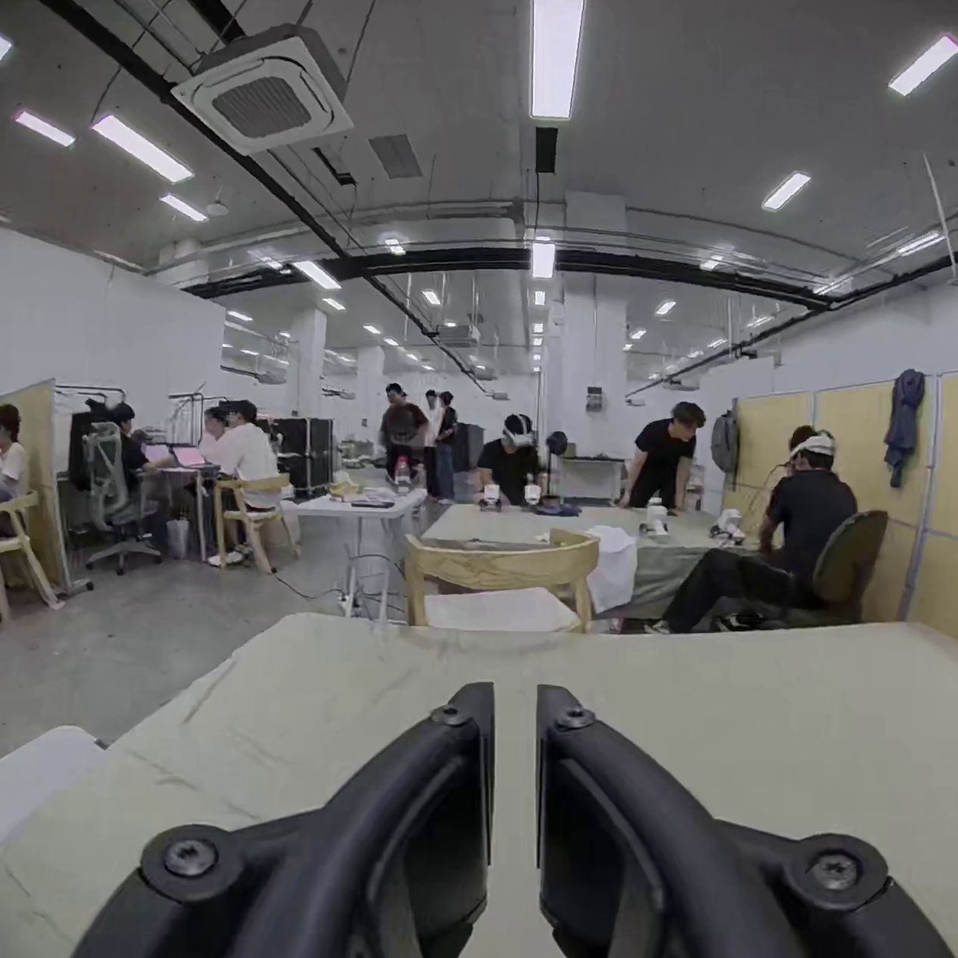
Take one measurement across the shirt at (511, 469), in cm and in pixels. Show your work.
Actual size ≈ 43.9 cm
Edges: (480, 453), (532, 480)
Apparent size = √((532 - 480)² + (480 - 453)²) = 59 px
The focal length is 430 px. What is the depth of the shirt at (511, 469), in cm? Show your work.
Depth = focal length · actual size / apparent size = 430 · 43.9 / 59 = 319.9 cm
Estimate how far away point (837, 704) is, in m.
0.674
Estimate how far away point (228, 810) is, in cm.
39.9
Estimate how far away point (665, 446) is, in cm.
295.4
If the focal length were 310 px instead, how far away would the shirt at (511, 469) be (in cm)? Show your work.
Depth = focal length · actual size / apparent size = 310 · 43.9 / 59 = 230.7 cm
